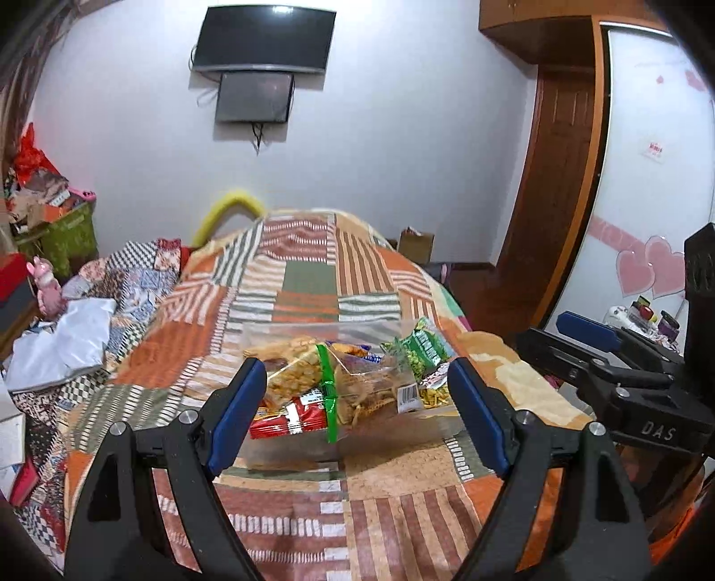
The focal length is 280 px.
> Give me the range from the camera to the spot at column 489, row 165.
1842 mm
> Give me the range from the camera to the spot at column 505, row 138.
1749 mm
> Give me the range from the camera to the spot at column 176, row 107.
998 mm
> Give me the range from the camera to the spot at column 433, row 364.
285 mm
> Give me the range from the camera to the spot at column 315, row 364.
233 mm
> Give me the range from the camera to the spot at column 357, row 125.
1419 mm
